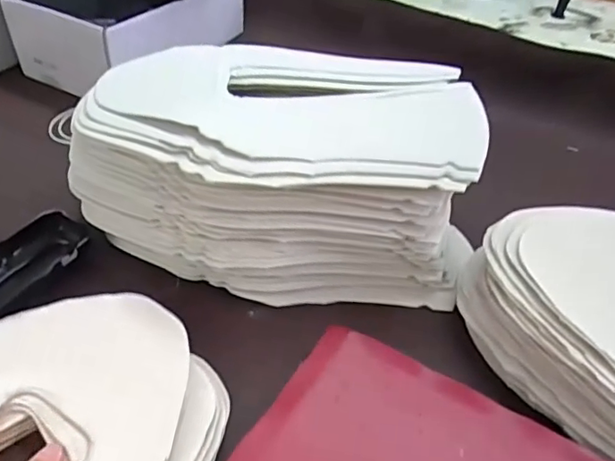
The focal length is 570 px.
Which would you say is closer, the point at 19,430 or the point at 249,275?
the point at 19,430

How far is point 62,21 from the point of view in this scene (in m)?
0.605

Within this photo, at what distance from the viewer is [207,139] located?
0.359 metres

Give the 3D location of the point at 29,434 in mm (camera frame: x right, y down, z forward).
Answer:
(-167, 123, 331)

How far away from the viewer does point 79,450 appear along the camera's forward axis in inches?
12.22

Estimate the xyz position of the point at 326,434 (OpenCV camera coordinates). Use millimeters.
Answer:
(11, 116, 322)

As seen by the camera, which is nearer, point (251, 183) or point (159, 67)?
point (251, 183)

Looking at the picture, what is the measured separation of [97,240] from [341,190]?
20.4 cm

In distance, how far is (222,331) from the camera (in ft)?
1.311

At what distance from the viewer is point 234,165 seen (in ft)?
1.166

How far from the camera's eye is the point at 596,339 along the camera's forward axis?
1.124 feet

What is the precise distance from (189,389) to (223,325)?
68 mm

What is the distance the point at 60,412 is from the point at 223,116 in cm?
21.6

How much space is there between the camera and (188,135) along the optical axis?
36.1cm

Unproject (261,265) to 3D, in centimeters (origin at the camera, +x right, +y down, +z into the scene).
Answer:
(-3.3, 2.5, 40.2)

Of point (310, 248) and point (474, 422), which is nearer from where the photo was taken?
point (474, 422)

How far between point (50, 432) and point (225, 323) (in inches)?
5.29

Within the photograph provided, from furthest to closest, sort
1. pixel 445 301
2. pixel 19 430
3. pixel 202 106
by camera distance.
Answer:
pixel 445 301
pixel 202 106
pixel 19 430

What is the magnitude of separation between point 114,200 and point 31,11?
332mm

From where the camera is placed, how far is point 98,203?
0.426 m

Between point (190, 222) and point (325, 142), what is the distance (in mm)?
108

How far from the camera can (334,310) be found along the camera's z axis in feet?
1.426

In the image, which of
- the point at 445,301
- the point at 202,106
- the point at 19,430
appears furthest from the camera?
the point at 445,301
